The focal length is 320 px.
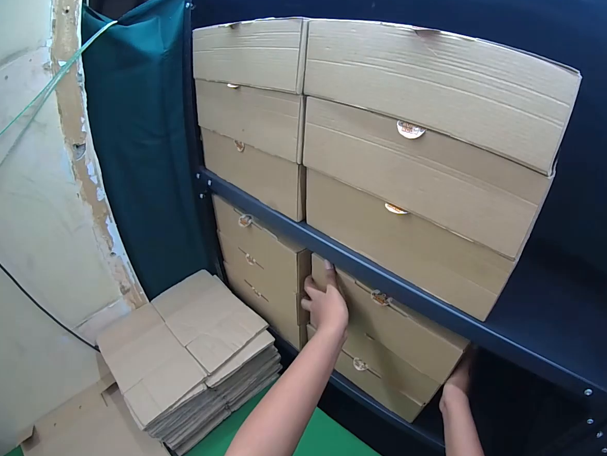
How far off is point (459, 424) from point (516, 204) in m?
0.34

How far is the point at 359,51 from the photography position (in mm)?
307

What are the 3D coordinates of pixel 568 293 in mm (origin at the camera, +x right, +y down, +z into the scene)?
(399, 100, 352)

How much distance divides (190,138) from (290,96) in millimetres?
345

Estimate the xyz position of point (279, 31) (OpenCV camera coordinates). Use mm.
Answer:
(-44, -255, 361)

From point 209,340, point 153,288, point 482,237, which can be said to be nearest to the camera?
point 482,237

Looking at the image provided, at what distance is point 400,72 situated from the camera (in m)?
0.29

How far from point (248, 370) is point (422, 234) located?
1.901 ft

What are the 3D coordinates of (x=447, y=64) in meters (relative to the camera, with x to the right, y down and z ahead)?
(0.126, -0.157, 0.247)

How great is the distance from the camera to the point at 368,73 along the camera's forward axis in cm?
31.3

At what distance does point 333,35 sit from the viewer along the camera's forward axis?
1.050 ft

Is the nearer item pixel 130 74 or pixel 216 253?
pixel 130 74

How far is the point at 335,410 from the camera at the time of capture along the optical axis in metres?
0.66

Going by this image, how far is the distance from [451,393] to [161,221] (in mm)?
712

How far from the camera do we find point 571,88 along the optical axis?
0.569ft

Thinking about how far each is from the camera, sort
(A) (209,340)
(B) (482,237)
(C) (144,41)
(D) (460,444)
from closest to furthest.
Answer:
1. (B) (482,237)
2. (D) (460,444)
3. (C) (144,41)
4. (A) (209,340)

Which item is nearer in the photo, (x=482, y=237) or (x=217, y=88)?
(x=482, y=237)

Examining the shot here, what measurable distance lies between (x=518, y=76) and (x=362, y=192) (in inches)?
9.11

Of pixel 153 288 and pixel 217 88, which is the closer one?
pixel 217 88

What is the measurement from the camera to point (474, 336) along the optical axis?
347 millimetres

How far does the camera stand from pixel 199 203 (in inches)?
29.49

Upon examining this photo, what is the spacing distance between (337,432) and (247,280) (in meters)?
0.43

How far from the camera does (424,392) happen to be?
1.587 feet
